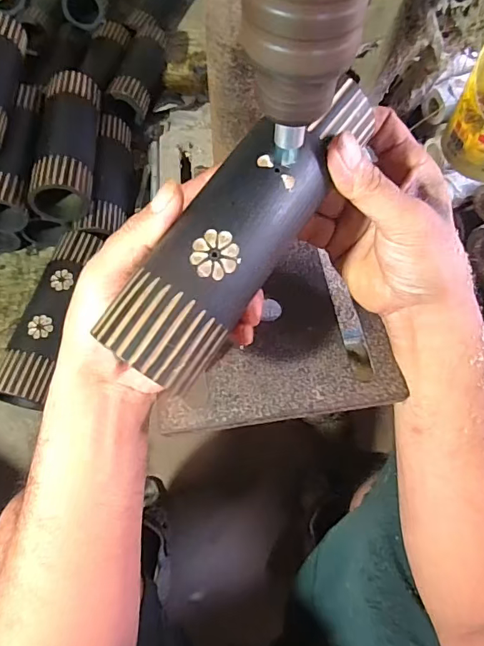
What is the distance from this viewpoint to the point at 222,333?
218mm

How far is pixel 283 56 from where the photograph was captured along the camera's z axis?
0.477 ft

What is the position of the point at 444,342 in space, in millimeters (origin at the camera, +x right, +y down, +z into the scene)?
(121, 11, 266)

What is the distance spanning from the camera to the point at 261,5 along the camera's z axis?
132mm

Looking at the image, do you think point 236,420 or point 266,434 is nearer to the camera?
point 236,420

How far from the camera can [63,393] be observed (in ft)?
0.866

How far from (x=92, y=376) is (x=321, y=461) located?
2.527ft

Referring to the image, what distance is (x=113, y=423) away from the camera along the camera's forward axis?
0.272m

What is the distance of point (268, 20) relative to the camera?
136 millimetres

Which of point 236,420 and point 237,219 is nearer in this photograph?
point 237,219

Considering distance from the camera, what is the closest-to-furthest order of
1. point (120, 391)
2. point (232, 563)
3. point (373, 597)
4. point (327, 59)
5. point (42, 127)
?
point (327, 59) → point (120, 391) → point (373, 597) → point (42, 127) → point (232, 563)

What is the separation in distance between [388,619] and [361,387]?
0.723 feet

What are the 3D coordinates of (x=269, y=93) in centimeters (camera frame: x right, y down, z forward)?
(1.0, -8.4, 16.0)

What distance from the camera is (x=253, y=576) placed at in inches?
34.86

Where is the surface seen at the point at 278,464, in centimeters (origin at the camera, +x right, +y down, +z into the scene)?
(7.8, 28.9, 96.2)

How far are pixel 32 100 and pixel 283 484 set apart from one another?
0.796 meters

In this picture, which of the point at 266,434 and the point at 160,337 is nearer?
the point at 160,337

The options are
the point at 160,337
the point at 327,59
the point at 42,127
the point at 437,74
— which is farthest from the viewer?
the point at 437,74

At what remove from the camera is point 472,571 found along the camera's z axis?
0.291m

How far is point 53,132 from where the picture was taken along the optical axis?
19.17 inches

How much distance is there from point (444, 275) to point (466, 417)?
9.3 cm

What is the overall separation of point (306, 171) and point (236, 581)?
33.98 inches

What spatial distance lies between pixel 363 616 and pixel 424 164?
0.375m
